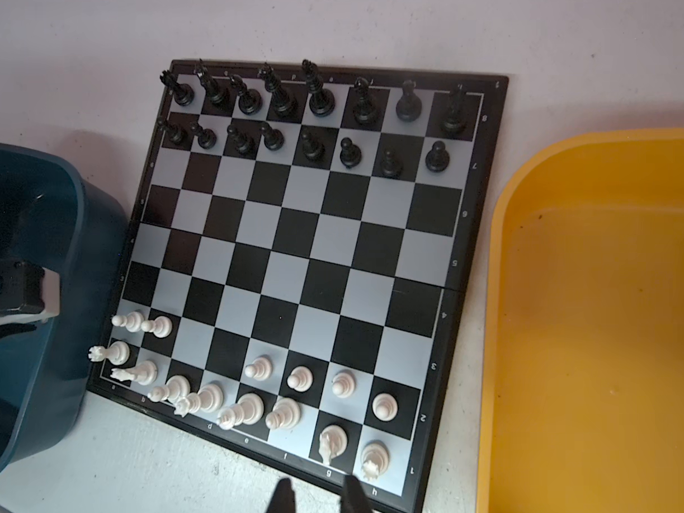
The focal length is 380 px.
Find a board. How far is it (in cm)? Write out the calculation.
Location: (301, 240)
Endpoints: (128, 233), (462, 300)
Apparent span = sqrt((462 - 128)^2 + (300 - 233)^2) = 341 px
Actual span ≈ 27.6 cm
Distance from the camera = focal length * actual span / apparent span = 380 * 27.6 / 341 = 30.8 cm
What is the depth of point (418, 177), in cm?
26.4
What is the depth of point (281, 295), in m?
0.282
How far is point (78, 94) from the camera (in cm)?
39.5
